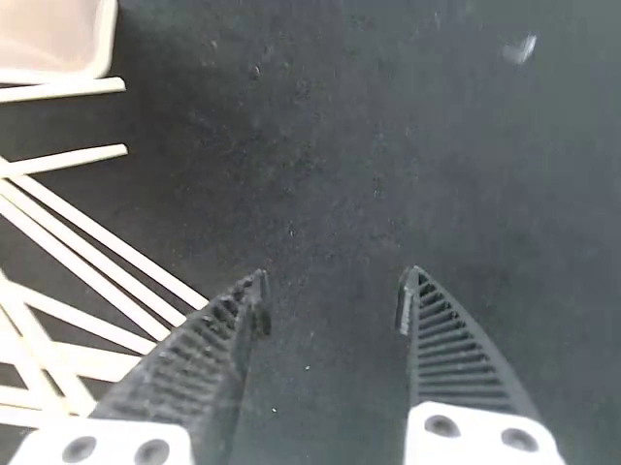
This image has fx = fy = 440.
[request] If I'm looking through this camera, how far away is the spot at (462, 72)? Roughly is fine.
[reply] 27 cm
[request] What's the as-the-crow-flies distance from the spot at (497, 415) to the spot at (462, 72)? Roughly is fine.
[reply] 24 cm
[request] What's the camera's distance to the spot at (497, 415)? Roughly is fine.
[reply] 8 cm
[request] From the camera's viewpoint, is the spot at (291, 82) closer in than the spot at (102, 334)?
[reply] no
